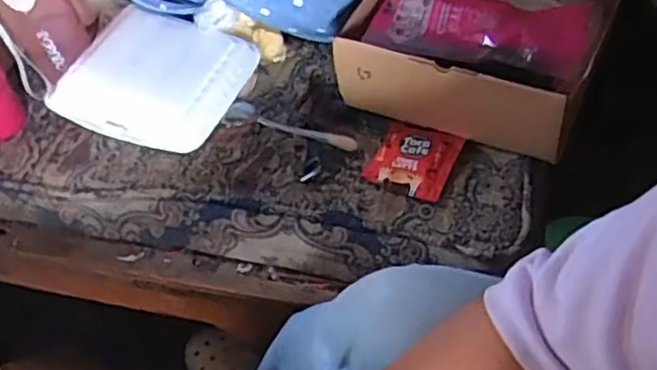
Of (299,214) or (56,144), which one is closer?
(299,214)

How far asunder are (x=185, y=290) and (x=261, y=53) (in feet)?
0.965

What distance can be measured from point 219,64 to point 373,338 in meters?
0.387

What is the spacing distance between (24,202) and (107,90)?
6.80 inches

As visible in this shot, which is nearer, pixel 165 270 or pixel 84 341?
pixel 165 270

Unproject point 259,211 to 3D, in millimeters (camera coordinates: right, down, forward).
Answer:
(-70, 27, 705)

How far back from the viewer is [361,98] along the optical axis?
0.758 m

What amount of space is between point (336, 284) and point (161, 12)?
372mm

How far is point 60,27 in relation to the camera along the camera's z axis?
2.545 ft

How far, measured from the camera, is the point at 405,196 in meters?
0.698

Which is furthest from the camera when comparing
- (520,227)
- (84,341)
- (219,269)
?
(84,341)

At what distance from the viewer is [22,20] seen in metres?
0.747

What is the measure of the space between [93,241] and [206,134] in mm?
181

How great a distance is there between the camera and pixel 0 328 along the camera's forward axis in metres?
1.005

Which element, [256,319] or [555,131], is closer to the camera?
[555,131]

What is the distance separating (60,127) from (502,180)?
20.12 inches

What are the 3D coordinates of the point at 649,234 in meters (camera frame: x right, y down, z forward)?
(0.149, 0.023, 0.306)

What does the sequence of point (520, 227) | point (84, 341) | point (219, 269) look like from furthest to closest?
point (84, 341) > point (219, 269) > point (520, 227)

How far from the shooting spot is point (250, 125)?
77.6 centimetres

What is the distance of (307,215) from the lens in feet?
2.292

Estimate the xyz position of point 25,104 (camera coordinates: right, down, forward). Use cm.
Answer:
(-35.1, -9.3, 81.5)

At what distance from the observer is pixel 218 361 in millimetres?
932

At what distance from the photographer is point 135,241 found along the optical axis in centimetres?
76.3
